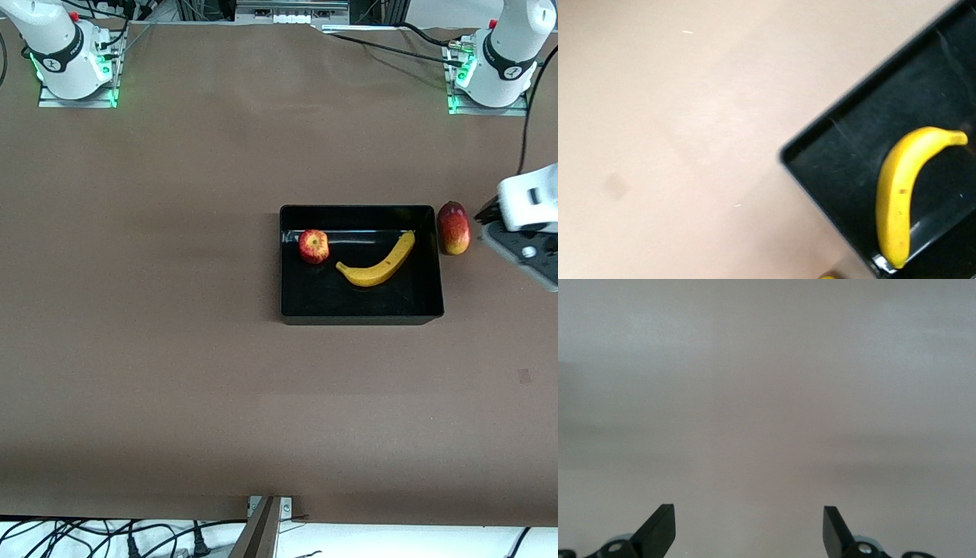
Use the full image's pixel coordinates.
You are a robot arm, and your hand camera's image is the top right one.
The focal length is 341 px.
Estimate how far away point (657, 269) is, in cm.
45.3
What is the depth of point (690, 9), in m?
0.419
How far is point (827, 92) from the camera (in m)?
0.435
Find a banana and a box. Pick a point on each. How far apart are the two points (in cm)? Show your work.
Banana: at (896, 193), depth ≈ 41.2 cm
Box: at (808, 173), depth ≈ 44.5 cm
Offset in the image plane ≈ 10.7 cm
Depth offset = 44.5 − 41.2 = 3.3 cm
Total distance = √(offset in the image plane² + depth offset²) = √(10.7² + 3.3²) = 11.2 cm
